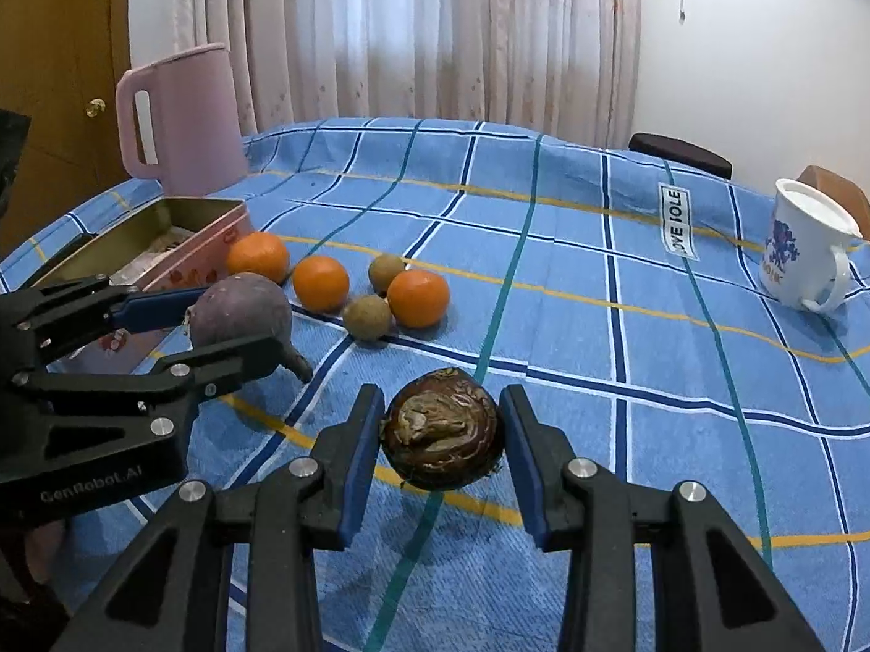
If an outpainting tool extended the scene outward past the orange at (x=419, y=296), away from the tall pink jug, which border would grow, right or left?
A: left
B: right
B
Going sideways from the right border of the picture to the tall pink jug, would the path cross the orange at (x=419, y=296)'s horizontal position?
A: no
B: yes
B
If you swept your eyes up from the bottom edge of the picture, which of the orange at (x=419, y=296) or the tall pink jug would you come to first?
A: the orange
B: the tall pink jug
A
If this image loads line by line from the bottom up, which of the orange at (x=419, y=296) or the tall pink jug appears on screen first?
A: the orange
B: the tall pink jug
A
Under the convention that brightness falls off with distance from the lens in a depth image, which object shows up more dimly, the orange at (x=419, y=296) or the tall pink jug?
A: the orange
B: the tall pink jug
B
